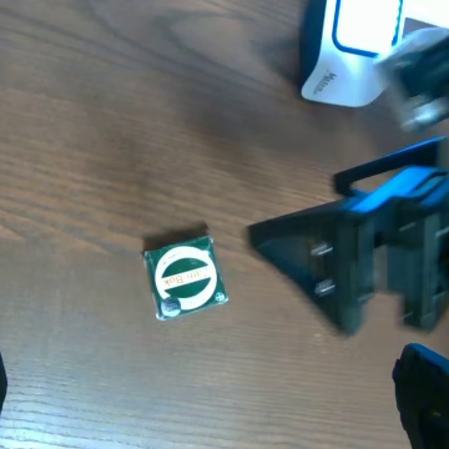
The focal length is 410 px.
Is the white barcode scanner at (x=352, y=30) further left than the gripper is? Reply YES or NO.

NO.

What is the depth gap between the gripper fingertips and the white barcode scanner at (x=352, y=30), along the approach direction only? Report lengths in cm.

37.4 cm or so.

